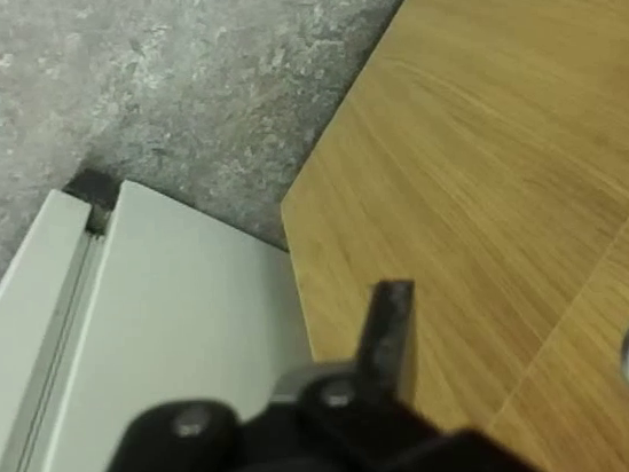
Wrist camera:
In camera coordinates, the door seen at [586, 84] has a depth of 0.403 meters.
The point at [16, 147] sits 0.949 meters from the camera.
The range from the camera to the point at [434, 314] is 0.443 meters.
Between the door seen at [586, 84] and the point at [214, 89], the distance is 0.608 meters.
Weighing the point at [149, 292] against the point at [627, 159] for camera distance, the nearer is the point at [627, 159].
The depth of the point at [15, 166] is 0.956 meters.
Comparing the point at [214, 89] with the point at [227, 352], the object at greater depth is the point at [214, 89].
